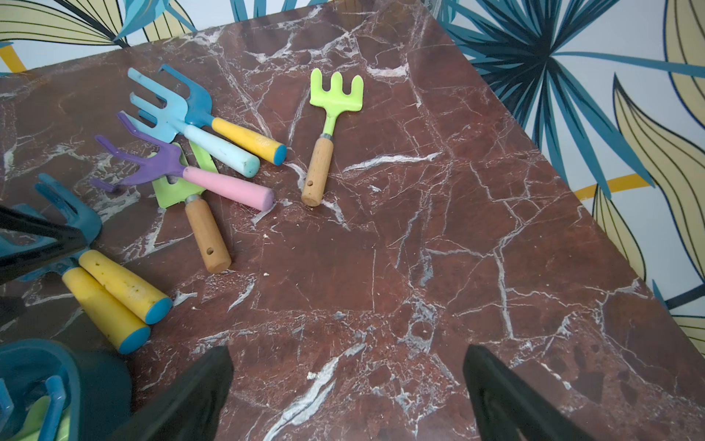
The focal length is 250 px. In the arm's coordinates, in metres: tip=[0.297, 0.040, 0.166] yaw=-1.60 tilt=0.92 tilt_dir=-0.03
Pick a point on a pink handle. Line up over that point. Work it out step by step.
Pink handle: at (243, 192)
Spot straight below the gripper: (347, 352)
Gap right in the image ≈ -0.115 m
Gap up in the image ≈ 0.147 m
Image right, in the arm's axes = (cos(yaw), sin(yaw)) = (cos(-1.60), sin(-1.60)) = (-0.029, -1.000)
Image up, in the arm's axes = (-sin(yaw), cos(yaw)) = (1.000, -0.029)
Move = gap right × image right + gap up × image up = -0.115 × (-0.029, -1.000) + 0.147 × (1.000, -0.029) = (0.150, 0.111) m
Target = tip + move = (0.297, 0.040) + (0.150, 0.111) = (0.447, 0.151) m
Length of the move = √(0.150² + 0.111²) = 0.187 m
Already lined up (within 0.02 m)? 0.187 ≥ 0.02, so no
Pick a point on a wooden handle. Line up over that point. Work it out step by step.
Wooden handle: at (314, 184)
Spot straight below the gripper: (347, 352)
Gap right in the image ≈ -0.039 m
Gap up in the image ≈ 0.156 m
Image right, in the arm's axes = (cos(yaw), sin(yaw)) = (cos(-1.60), sin(-1.60)) = (-0.029, -1.000)
Image up, in the arm's axes = (-sin(yaw), cos(yaw)) = (1.000, -0.029)
Move = gap right × image right + gap up × image up = -0.039 × (-0.029, -1.000) + 0.156 × (1.000, -0.029) = (0.157, 0.034) m
Target = tip + move = (0.297, 0.040) + (0.157, 0.034) = (0.454, 0.074) m
Length of the move = √(0.157² + 0.034²) = 0.161 m
Already lined up (within 0.02 m)? 0.161 ≥ 0.02, so no
